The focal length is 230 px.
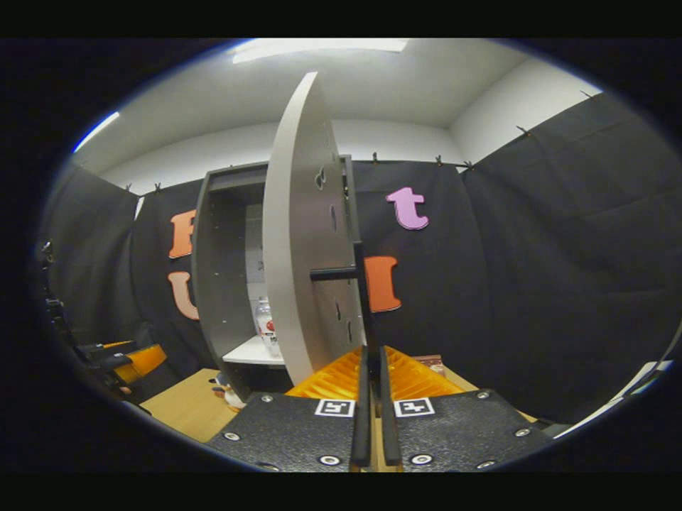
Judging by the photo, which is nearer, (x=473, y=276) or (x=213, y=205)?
(x=213, y=205)

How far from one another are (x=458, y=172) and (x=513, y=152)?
448 mm

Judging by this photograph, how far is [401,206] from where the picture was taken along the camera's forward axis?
45.70 inches

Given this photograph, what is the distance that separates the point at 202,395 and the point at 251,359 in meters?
0.461

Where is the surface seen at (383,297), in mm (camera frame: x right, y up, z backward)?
(198, -217, -1064)

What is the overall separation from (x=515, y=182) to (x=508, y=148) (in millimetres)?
238

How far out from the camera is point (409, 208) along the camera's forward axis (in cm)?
116.1

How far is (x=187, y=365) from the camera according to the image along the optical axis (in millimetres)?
946

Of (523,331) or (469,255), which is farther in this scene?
(469,255)

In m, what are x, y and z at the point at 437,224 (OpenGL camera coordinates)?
(0.501, 0.196, -1.150)

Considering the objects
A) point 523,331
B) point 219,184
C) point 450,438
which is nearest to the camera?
point 450,438

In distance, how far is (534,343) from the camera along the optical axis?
739 millimetres

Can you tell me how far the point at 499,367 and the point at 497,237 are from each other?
81.4 cm

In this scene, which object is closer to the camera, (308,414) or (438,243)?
(308,414)

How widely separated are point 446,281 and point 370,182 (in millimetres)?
712

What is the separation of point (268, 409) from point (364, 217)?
3.685 ft

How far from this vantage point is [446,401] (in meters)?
0.058

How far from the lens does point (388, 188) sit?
46.78 inches

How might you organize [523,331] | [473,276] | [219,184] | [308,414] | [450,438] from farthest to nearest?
[473,276]
[523,331]
[219,184]
[308,414]
[450,438]

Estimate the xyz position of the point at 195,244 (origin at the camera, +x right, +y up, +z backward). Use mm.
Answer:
(-372, 42, -515)

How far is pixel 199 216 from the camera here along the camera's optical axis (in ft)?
1.727

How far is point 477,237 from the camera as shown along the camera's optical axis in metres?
1.147

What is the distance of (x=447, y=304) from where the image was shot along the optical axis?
1.057m
